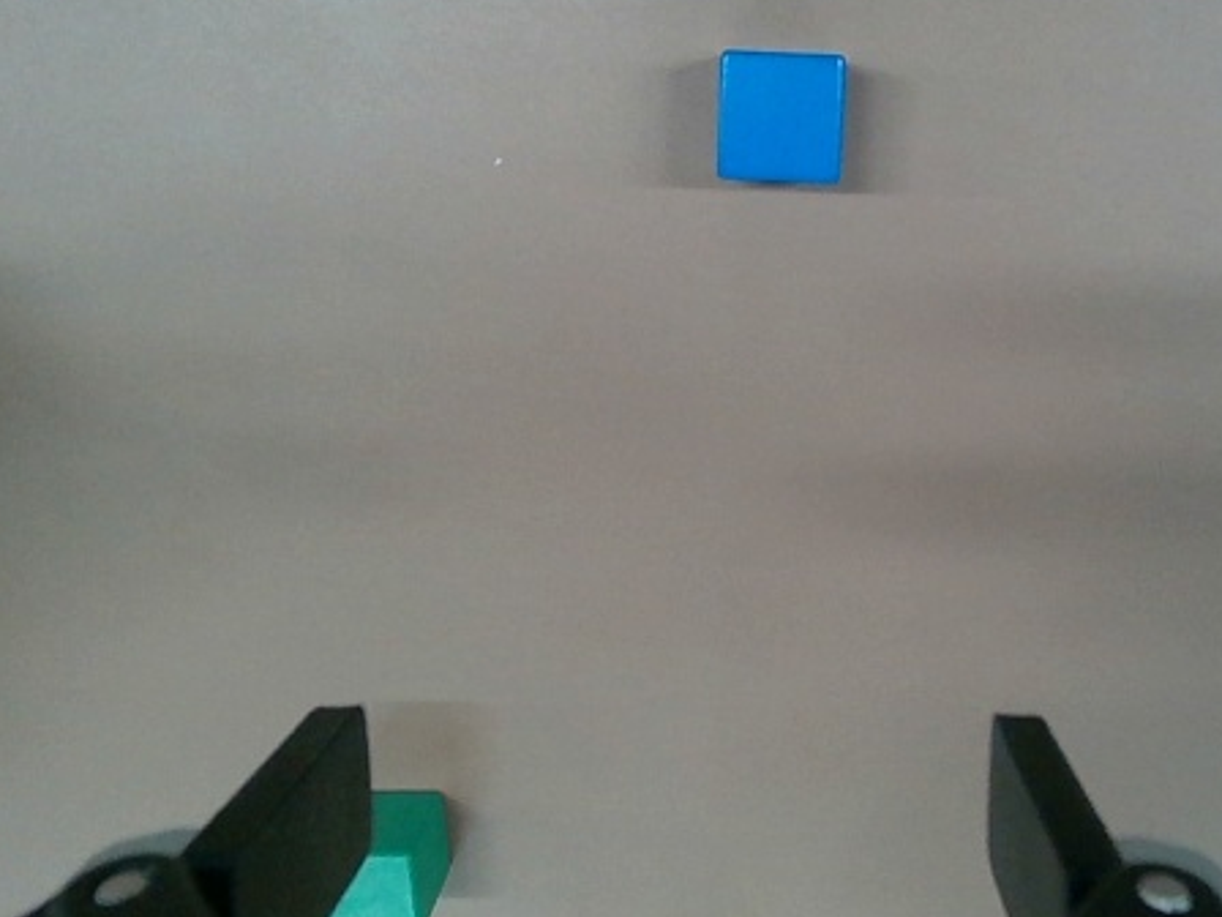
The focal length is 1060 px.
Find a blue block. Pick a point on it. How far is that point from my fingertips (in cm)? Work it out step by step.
Where the fingertips would meet: at (690, 740), depth ≈ 16.4 cm
Blue block: at (781, 99), depth ≈ 41.6 cm
Ahead = object depth - fingertip depth = 41.6 - 16.4 = 25.2 cm
Right of the fingertips ≈ 1.9 cm
Down from the fingertips ≈ -16.1 cm
Total distance = √(ahead² + right² + down²) = √(25.2² + 1.9² + (-16.1)²) = 30.0 cm
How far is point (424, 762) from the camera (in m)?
0.545
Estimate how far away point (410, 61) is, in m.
0.456
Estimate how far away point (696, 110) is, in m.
0.461
